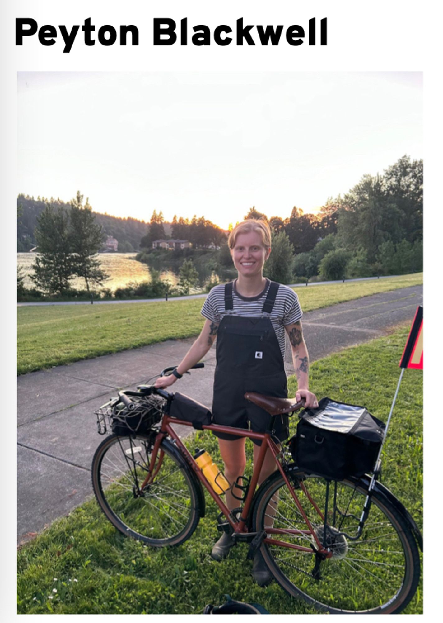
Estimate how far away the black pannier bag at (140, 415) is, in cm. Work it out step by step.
Edge pixels: (110, 415), (162, 415)
Physical size ≈ 28.0 cm
Apparent size = 162 - 110 = 52 px
Focal length ≈ 410 px
Depth = focal length · physical size / apparent size = 410 · 28.0 / 52 = 220.8 cm
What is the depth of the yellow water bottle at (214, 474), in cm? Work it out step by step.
Edge pixels: (197, 451), (225, 492)
Physical size ≈ 27.0 cm
Apparent size = √((225 - 197)² + (492 - 451)²) = 50 px
Depth = focal length · physical size / apparent size = 410 · 27.0 / 50 = 221.4 cm
